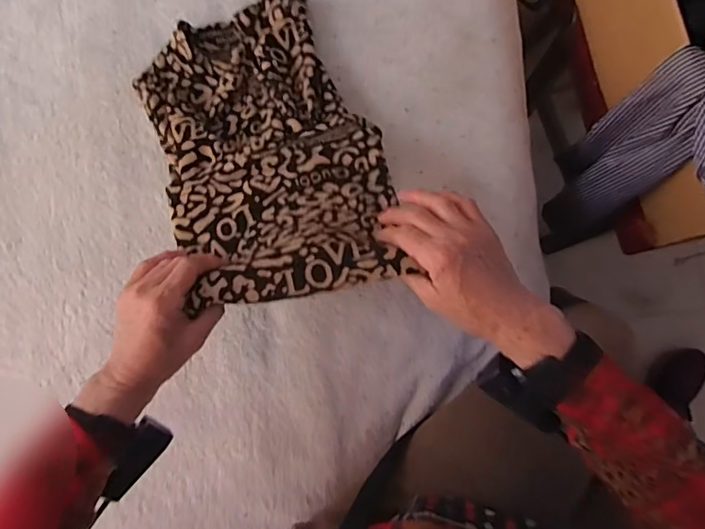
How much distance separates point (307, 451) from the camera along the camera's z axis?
556 mm

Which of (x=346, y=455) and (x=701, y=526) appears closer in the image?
(x=701, y=526)

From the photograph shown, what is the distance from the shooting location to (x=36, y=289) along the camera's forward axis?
0.550m

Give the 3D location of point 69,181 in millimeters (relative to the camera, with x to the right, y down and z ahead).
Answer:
(-333, -98, 559)

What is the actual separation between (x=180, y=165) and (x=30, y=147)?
0.652ft

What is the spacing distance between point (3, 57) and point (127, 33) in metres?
0.156

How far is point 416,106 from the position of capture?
22.52 inches

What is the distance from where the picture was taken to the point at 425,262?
0.413 meters

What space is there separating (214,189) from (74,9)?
31.6 cm

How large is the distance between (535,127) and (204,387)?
2.564 ft

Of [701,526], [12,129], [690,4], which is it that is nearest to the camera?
[701,526]

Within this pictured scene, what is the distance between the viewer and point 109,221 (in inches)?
21.93

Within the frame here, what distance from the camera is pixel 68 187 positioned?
1.833 ft

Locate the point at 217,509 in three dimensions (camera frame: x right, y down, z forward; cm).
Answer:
(-15.1, 27.2, 54.2)

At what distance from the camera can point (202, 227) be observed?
49.0cm

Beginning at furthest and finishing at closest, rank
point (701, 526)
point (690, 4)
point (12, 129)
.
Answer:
point (12, 129) > point (690, 4) > point (701, 526)

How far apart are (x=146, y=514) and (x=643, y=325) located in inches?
42.22

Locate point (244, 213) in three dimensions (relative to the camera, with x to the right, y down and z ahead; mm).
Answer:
(-108, -51, 485)

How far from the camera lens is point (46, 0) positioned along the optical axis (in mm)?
578

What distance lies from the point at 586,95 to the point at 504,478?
49.3cm

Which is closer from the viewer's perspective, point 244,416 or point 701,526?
point 701,526

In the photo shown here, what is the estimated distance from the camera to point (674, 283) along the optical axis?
111.5 centimetres

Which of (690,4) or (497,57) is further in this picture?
(497,57)
